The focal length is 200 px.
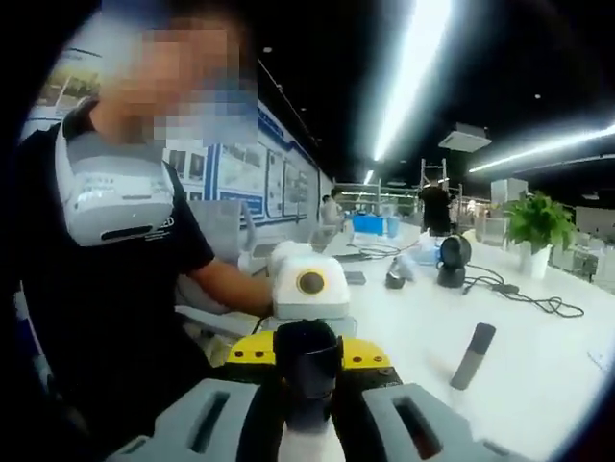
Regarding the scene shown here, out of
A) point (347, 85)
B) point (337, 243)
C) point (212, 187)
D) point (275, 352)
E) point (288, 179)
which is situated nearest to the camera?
point (275, 352)

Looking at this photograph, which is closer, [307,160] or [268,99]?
[268,99]

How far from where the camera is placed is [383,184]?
519.0cm

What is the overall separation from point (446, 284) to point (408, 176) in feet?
16.983

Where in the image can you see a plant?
(528, 224)

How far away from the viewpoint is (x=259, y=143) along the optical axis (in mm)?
2526

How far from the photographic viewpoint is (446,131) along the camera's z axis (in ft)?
9.621

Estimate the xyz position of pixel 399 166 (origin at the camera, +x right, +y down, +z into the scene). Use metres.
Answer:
(2.225, -1.896, 4.957)

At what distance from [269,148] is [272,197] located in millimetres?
773

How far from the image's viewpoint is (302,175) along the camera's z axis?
454.3 centimetres

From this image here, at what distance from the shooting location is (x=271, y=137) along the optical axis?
2.852m

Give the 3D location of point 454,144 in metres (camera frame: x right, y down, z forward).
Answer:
(2.817, -1.895, 3.160)

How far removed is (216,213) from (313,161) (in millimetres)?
4463

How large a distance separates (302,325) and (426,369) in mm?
209

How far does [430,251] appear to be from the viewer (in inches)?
26.56

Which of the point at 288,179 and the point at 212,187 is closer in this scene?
the point at 212,187

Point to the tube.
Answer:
(473, 355)

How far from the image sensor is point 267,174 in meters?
2.853

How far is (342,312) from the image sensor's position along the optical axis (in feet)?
0.646
